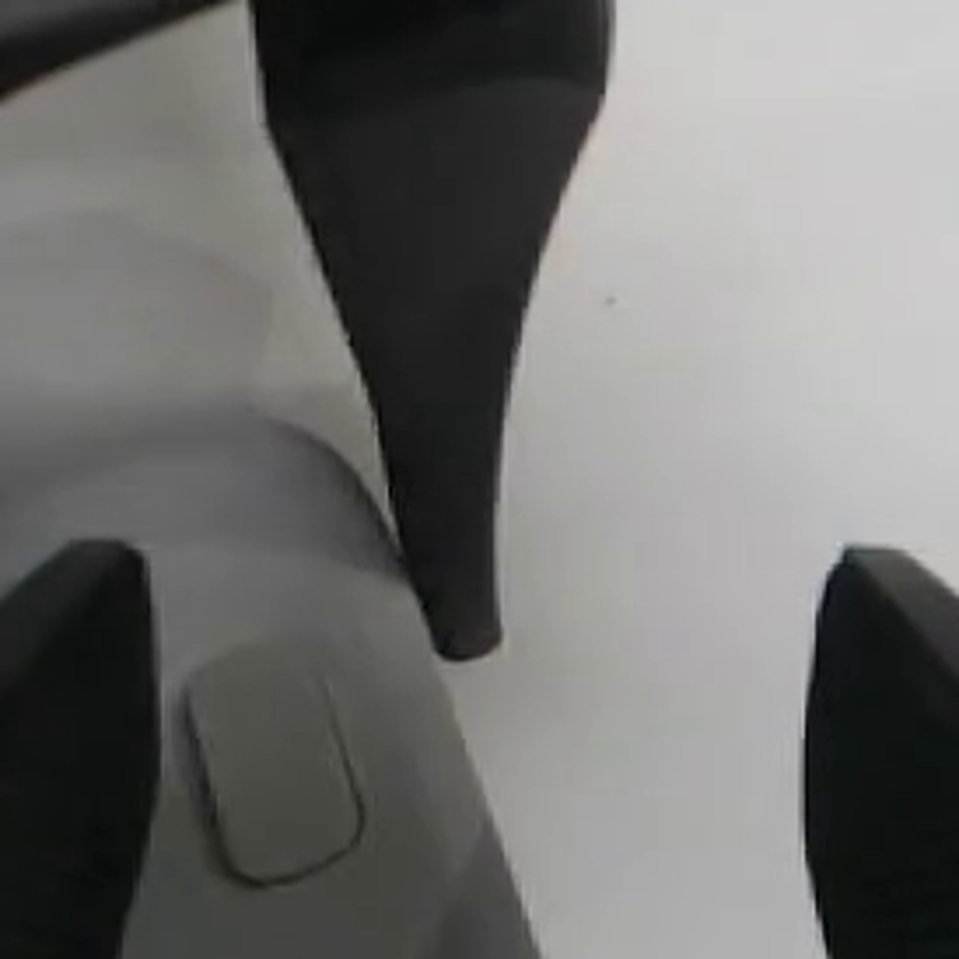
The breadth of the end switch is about 1.2 cm.
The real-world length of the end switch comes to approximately 1.9 cm.
